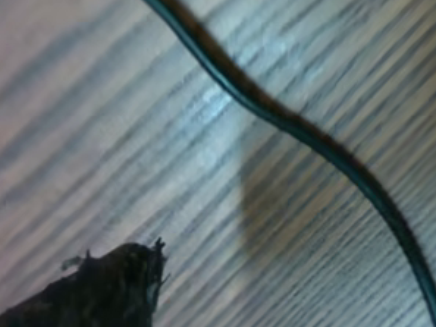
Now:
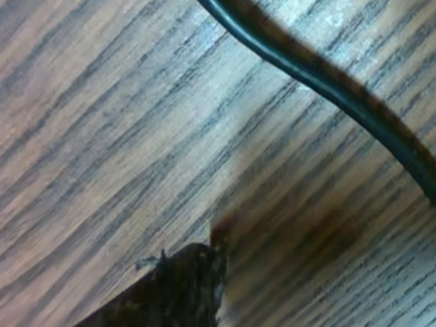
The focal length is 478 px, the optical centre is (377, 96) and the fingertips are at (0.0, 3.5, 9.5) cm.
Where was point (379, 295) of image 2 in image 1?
[338, 287]
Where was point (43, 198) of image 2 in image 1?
[89, 228]
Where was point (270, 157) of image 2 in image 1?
[260, 191]
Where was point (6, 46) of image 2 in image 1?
[69, 119]
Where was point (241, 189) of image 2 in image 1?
[238, 215]
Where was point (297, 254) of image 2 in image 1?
[278, 260]
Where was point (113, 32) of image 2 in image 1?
[147, 107]
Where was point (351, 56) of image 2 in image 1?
[315, 118]
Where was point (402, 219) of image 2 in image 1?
[353, 230]
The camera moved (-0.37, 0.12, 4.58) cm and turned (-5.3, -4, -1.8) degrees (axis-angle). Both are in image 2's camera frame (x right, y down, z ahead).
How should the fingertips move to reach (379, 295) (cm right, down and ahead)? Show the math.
Match in image 1: (338, 287)
Lens distortion: small
Without the rotation = (338, 287) rotated by (5.3, 4, 1.8) degrees = (367, 236)
Parallax in y = 236 - 295 = -59 px
Pixels from centre = 236 - 96 = 140 px
Depth = (focal length × move down - pixels from centre × move ahead) / parallax = (478 × 0.12 - 140 × 4.58) / (-59) = (57.36 - 641.2) / (-59) = -583.84 / (-59) = 9.9 cm
Right of the camera = (x - centre x) × depth / focal length = (379 - 377) × 9.9 / 478 = 0.0 cm
Down from the camera = (y - centre y) × depth / focal length = (295 - 96) × 9.9 / 478 = 4.1 cm
Offset = (right, down, depth) - fingertips = (0.0, 4.1, 9.9) - (0.0, 3.5, 9.5) = (0.0, 0.6, 0.4) cm
Is that point where the fingertips would close? yes
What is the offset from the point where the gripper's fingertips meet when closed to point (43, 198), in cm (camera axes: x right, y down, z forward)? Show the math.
Match in image 1: (89, 228)
Lens distortion: small
Without the rotation = (89, 228) rotated by (5.3, 4, 1.8) degrees = (135, 169)
Parallax in x = 135 - 43 = 92 px
Pixels from centre = 135 - 377 = -242 px
Depth = (focal length × move right - pixels from centre × move ahead) / parallax = (478 × (-0.37) - (-242) × 4.58) / 92 = (-176.86 - (-1108.36)) / 92 = 931.5 / 92 = 10.1 cm
Right of the camera = (x - centre x) × depth / focal length = (43 - 377) × 10.1 / 478 = -7.1 cm
Down from the camera = (y - centre y) × depth / focal length = (198 - 96) × 10.1 / 478 = 2.2 cm
Offset = (right, down, depth) - fingertips = (-7.1, 2.2, 10.1) - (0.0, 3.5, 9.5) = (-7.1, -1.3, 0.6) cm
Is that point where the fingertips would close? no
